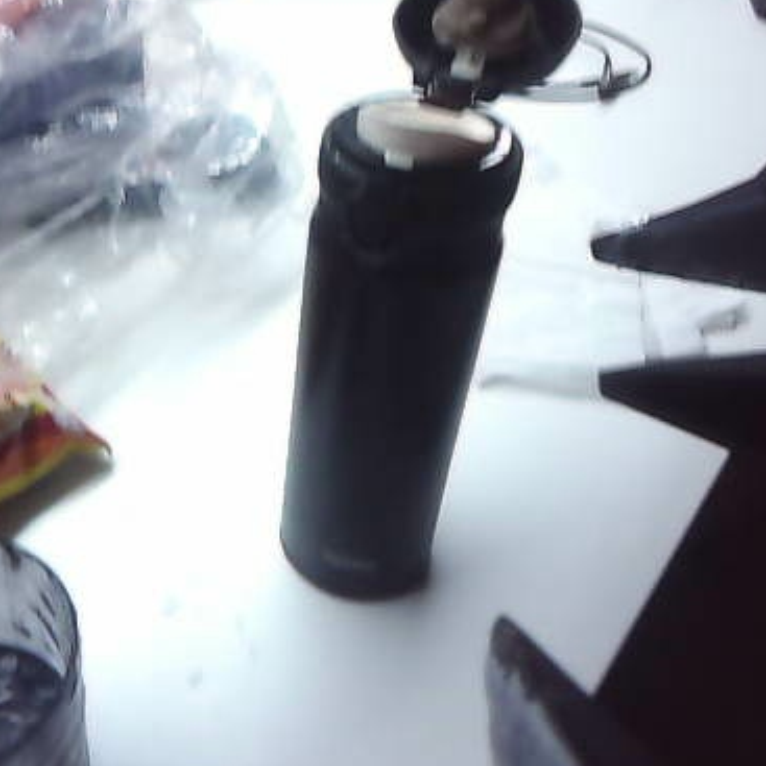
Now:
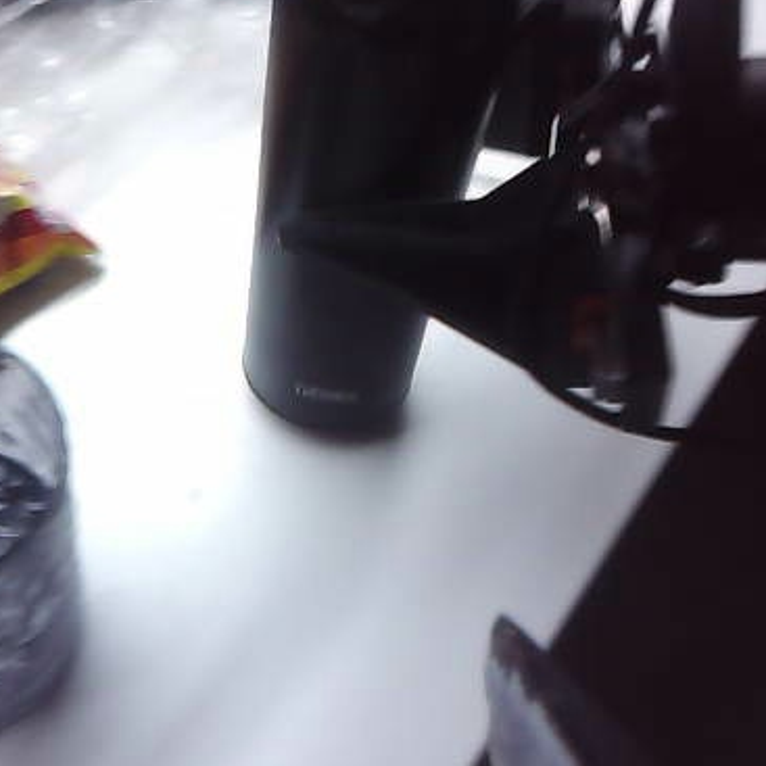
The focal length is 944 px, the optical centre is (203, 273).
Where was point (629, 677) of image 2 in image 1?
out of view
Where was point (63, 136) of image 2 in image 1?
[78, 344]
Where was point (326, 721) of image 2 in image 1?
out of view
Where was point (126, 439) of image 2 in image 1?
[134, 630]
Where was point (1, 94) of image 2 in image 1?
[22, 309]
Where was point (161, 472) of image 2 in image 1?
[166, 662]
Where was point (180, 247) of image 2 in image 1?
[184, 444]
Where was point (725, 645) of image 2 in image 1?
out of view
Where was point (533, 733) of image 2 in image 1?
on the gripper
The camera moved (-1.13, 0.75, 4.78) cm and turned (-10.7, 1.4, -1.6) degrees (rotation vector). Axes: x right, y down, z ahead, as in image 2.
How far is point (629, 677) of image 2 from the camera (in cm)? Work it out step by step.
Same point in image 1: out of view, so can't triangulate
Depth by eye ≈ 29.7 cm
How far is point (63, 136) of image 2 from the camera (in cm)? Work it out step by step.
Same point in image 1: (78, 344)
Lens distortion: small
Without the rotation = (78, 344) rotated by (10.7, -1.4, 1.6) degrees = (54, 163)
Disparity in y = 163 - 136 = 27 px
Pixels from centre = 163 - 273 = -110 px
Depth = (focal length * move down - pixels from centre * move ahead) / disparity = (944 * 0.75 - (-110) * 4.78) / 27 = (708 - (-525.8)) / 27 = 1233.8 / 27 = 45.7 cm
